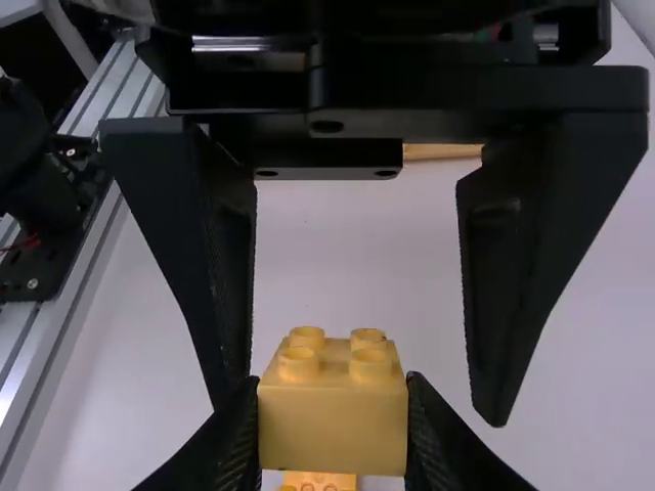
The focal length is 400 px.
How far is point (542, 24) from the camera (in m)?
0.085
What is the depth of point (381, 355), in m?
0.093
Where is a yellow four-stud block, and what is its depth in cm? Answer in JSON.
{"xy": [334, 434], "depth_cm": 8.3}
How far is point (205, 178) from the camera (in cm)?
8.6
